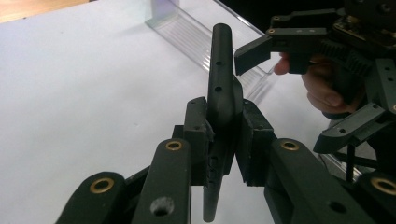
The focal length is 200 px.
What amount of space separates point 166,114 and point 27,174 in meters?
0.170

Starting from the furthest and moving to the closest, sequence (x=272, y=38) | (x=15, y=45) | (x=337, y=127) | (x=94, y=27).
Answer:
(x=94, y=27) → (x=15, y=45) → (x=272, y=38) → (x=337, y=127)

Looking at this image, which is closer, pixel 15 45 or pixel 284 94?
pixel 15 45

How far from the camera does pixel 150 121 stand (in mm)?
282

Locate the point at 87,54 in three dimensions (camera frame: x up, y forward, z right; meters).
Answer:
(0.088, 0.310, -0.168)

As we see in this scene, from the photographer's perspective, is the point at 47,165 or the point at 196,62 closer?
the point at 47,165

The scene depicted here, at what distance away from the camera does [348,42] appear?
15.9 centimetres

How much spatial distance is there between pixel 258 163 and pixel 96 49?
32.8 centimetres

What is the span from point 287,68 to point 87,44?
0.979ft

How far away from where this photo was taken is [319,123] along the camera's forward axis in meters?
0.393

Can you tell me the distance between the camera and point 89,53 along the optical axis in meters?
0.311

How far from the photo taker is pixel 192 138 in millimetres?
73

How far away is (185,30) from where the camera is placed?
41.6cm

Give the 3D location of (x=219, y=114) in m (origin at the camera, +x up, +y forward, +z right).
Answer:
(-0.001, 0.083, 0.009)

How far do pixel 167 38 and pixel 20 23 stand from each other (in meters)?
0.227

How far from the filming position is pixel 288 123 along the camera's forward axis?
0.366m

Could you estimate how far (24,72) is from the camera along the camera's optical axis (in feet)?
0.866
